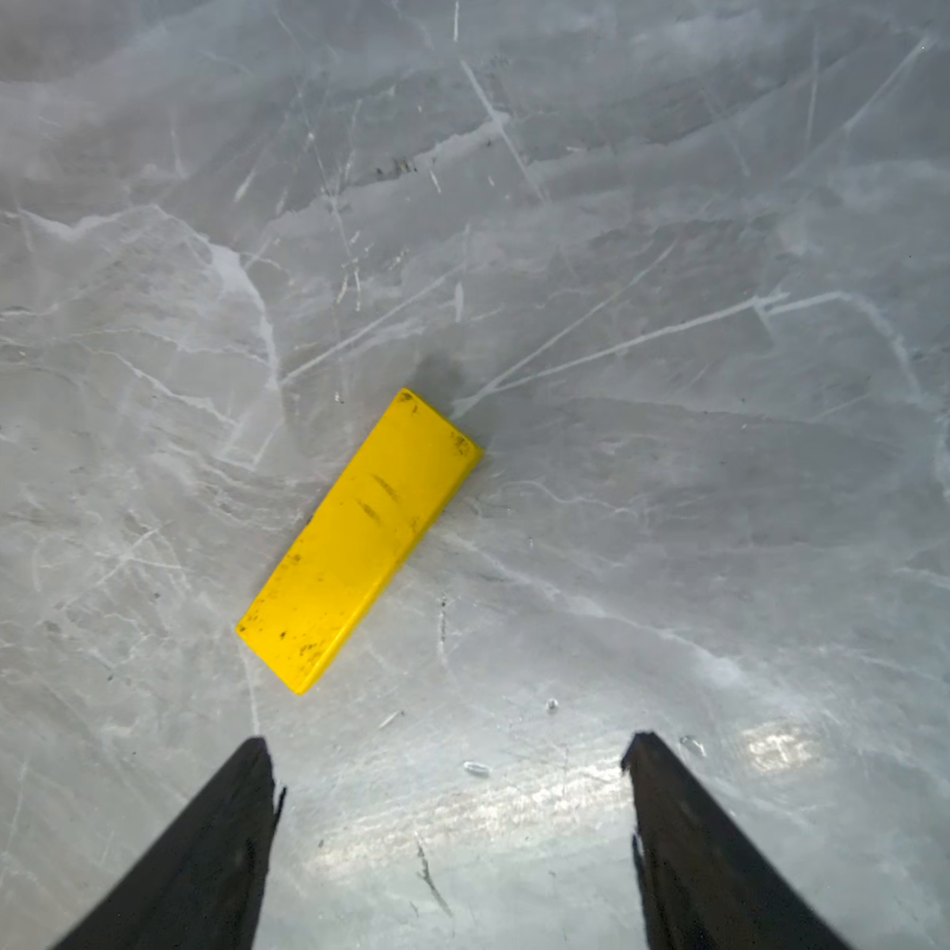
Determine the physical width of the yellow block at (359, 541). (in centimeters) ~3.0 cm
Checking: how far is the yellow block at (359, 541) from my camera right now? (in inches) ~6.3 in
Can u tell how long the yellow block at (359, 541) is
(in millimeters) ~90 mm
